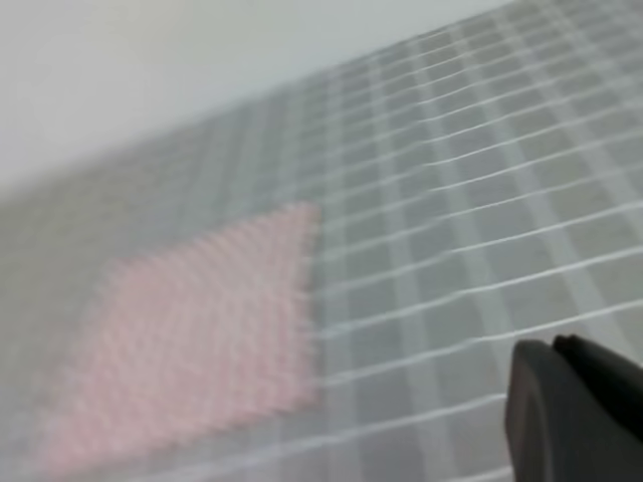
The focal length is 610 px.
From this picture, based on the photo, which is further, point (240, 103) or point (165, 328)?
point (240, 103)

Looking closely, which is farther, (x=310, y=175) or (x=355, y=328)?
(x=310, y=175)

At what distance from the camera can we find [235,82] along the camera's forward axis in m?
0.73

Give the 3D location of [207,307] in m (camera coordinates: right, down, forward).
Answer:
(-0.080, 0.038, 0.475)

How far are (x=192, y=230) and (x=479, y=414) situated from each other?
355 mm

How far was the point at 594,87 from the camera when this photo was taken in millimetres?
487

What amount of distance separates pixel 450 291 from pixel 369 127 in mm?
264

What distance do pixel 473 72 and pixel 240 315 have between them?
335 mm

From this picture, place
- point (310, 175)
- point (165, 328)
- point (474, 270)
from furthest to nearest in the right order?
1. point (310, 175)
2. point (165, 328)
3. point (474, 270)

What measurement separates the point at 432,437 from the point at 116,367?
26.3 cm

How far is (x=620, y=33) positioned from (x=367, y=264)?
32.1cm

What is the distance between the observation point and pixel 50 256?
67.1cm

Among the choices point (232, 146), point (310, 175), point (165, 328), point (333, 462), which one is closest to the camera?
point (333, 462)

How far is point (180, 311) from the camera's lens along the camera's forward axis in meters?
0.49

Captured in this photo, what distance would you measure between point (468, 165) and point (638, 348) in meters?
0.22

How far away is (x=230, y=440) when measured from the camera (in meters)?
0.36

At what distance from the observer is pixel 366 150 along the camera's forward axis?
1.840 ft

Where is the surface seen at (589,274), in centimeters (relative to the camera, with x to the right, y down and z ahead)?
(15.6, 0.9, 34.4)

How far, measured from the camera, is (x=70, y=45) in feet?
2.31

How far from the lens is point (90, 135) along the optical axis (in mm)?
776

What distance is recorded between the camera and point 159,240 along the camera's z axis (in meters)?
0.59

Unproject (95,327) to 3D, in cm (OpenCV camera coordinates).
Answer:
(-18.2, 5.9, 52.1)

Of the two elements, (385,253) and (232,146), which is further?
(232,146)
